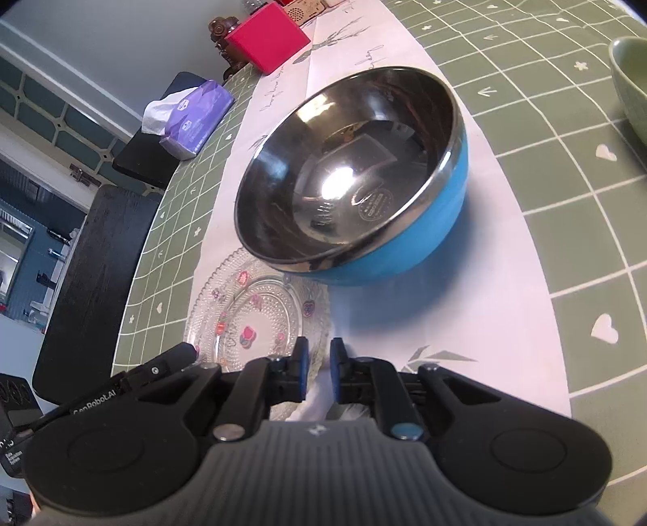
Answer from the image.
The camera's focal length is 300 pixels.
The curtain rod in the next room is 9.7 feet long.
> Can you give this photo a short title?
Steel-Lined Bowl on a Dining Table
> Checking: how far is point (388, 282) from my camera right now?
0.168 metres
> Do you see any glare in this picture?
Yes, there are bright reflections on the shiny inside of the metal bowl.
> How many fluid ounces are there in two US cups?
Two US cups hold 16 US fluid ounces.
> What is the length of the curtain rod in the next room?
9.7 feet
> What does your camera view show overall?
A black gripper is in front of a table with a green checked cloth and a white runner, holding a shiny metal-lined bowl, a patterned glass plate and a few other items.
> depth from camera for the blue steel-lined bowl seen at (352, 174)
0.166 metres
